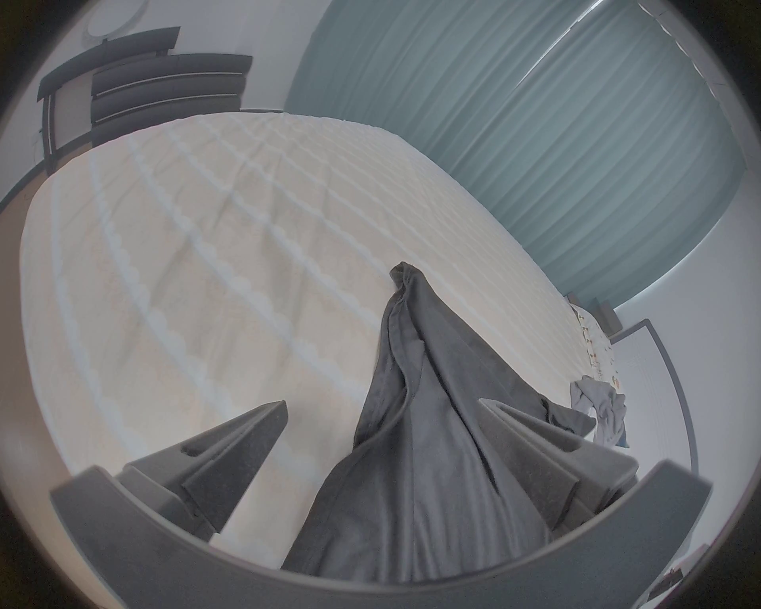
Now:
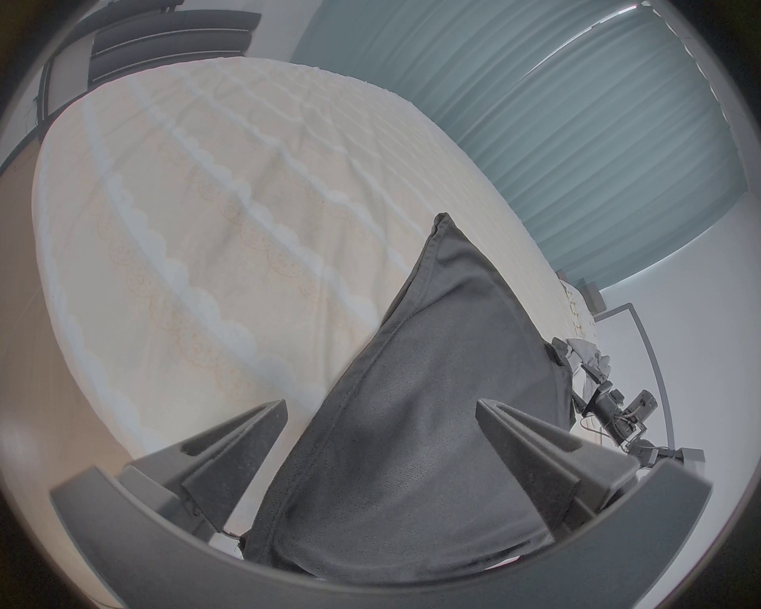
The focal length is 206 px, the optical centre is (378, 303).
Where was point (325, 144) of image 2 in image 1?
[248, 212]
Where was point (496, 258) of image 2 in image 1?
[475, 309]
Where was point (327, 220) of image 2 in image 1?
[219, 318]
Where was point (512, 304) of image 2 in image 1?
[491, 368]
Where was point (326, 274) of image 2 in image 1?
[207, 385]
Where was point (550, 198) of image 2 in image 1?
[552, 217]
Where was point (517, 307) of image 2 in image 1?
[498, 370]
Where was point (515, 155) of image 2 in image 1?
[511, 176]
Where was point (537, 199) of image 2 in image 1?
[539, 219]
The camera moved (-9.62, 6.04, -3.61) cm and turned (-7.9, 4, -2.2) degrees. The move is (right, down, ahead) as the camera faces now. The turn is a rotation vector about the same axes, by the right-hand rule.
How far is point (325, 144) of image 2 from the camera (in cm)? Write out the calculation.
In image 1: (248, 212)
Lens distortion: too large to triangulate
Estimated depth ≈ 21.6 cm
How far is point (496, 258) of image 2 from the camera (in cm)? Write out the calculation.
In image 1: (475, 309)
Lens distortion: too large to triangulate
Estimated depth ≈ 38.1 cm
